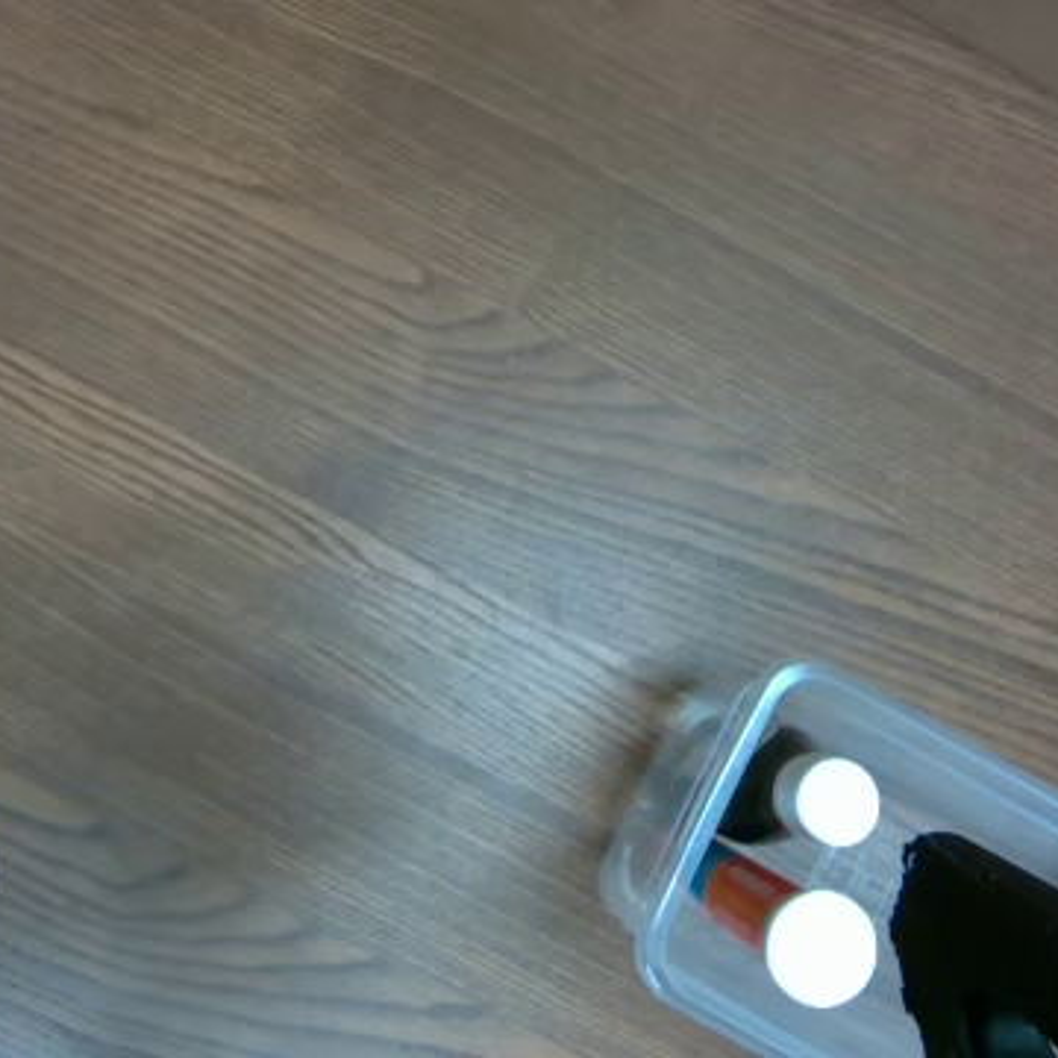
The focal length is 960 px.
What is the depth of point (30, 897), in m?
0.394
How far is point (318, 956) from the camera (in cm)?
40.5
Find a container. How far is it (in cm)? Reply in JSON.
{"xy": [953, 789], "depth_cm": 44.7}
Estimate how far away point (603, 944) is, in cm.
42.1
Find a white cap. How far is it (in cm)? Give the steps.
Location: (824, 938)
Opposite edges: (765, 949), (877, 949)
Apparent size = 877 - 765 = 112 px
True size: about 3.4 cm
Depth = focal length * true size / apparent size = 960 * 3.4 / 112 = 29.1 cm
